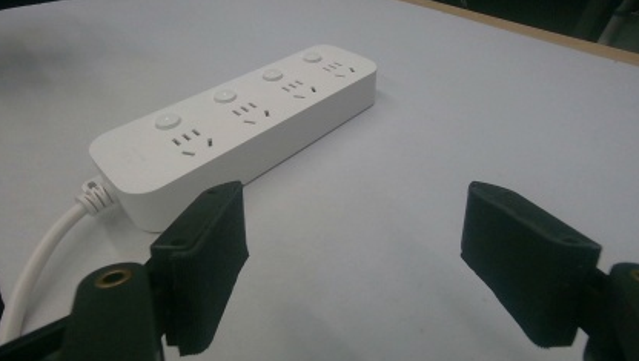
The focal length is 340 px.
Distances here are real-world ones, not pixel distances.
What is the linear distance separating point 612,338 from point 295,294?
12.1 cm

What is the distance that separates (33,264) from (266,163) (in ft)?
0.416

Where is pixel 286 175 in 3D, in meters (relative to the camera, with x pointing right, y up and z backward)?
(-0.022, 0.003, -0.220)

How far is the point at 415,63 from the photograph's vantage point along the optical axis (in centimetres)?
34.3

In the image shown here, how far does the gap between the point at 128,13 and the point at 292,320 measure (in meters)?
0.478

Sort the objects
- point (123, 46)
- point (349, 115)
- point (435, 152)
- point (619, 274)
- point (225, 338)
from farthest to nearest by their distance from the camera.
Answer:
1. point (123, 46)
2. point (349, 115)
3. point (435, 152)
4. point (225, 338)
5. point (619, 274)

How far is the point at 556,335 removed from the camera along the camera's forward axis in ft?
0.233

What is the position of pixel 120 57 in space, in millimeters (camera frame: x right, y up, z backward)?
(-208, 129, -346)

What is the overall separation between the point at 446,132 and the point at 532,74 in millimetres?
151

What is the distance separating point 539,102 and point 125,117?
1.151 ft

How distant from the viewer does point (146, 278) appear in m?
0.061

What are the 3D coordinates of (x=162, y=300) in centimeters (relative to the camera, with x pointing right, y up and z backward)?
(-3.1, -2.4, -6.6)

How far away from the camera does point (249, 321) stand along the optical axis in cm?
15.0

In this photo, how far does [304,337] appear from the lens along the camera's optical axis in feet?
0.477

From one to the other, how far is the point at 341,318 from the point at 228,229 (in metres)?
0.092

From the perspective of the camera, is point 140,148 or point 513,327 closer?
point 513,327

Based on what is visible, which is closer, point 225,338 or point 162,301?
point 162,301

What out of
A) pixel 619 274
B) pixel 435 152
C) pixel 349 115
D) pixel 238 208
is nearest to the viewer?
pixel 619 274

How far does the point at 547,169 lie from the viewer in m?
0.228

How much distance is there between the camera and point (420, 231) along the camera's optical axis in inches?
7.40

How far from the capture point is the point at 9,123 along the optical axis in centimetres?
25.8

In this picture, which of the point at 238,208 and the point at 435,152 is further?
the point at 435,152

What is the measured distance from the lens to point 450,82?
12.42 inches
